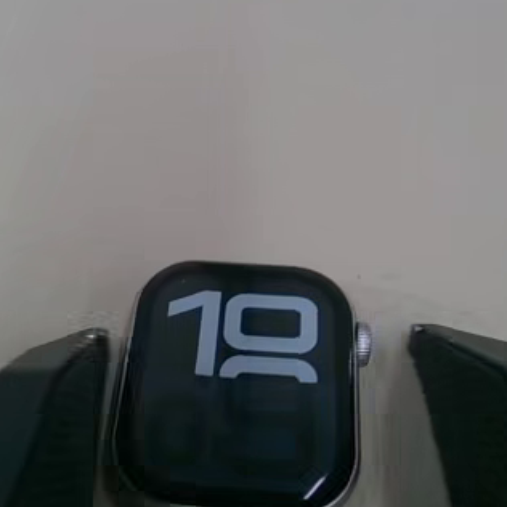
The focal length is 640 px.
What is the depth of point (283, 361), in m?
0.10
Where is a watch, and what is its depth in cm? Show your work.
Pixel: (236, 390)
Endpoints: (120, 382), (358, 396)
Span in pixels = sqrt((358 - 120)^2 + (396 - 382)^2) = 238 px
Physical span ≈ 3.6 cm
Distance = focal length * physical span / span in pixels = 640 * 3.6 / 238 = 9.7 cm
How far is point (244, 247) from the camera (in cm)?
12.3
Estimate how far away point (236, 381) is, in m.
0.10
